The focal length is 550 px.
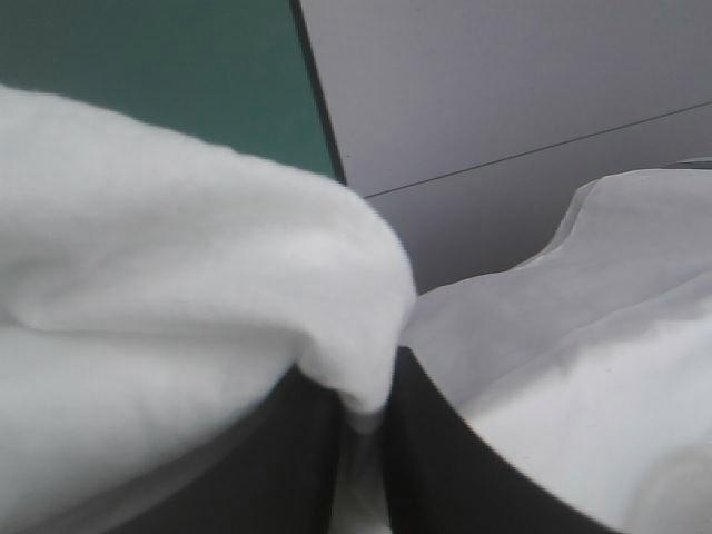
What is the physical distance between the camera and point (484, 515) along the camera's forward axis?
63 millimetres

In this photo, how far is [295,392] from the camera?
0.313 ft

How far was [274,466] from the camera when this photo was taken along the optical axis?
0.244ft

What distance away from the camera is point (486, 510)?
0.064 metres

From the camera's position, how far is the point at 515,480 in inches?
2.84

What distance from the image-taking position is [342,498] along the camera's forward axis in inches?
4.30

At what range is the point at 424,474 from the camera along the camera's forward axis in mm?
73

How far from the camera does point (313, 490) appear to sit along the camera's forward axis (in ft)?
0.224

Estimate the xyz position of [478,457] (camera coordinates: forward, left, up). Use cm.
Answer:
(7.7, -1.7, -3.0)

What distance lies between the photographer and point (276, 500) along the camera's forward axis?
66mm

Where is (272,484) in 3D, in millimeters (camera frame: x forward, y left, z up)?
(70, 10, -31)

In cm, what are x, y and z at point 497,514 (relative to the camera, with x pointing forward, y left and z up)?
(6.3, -1.6, -3.1)
